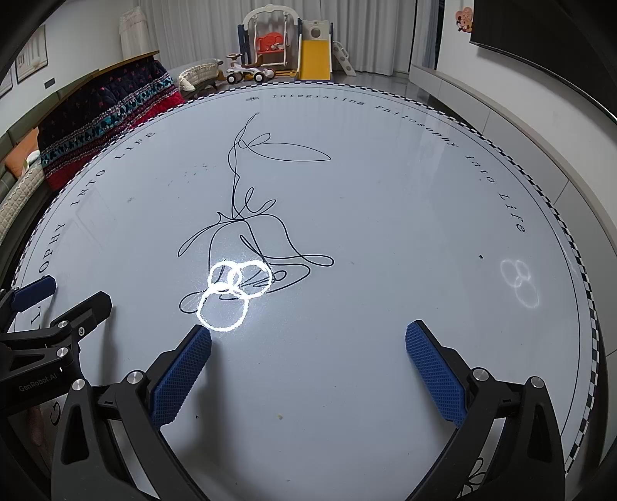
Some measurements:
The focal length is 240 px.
Of the spot at pixel (414, 417) and the spot at pixel (256, 143), which is a longer way from the camera?
The spot at pixel (256, 143)

What distance is the spot at pixel (189, 196) from the camera at? (in millimetres) No need to be exact.
180 millimetres

Quick one: depth of the spot at pixel (139, 171)? (in millimetres) No need to be exact.
219 millimetres

Does the spot at pixel (485, 163) fall at a range of less than 160 millimetres from the camera? True or false?
False

closest to cam between the spot at pixel (292, 165) and the spot at pixel (189, 374)?
The spot at pixel (189, 374)

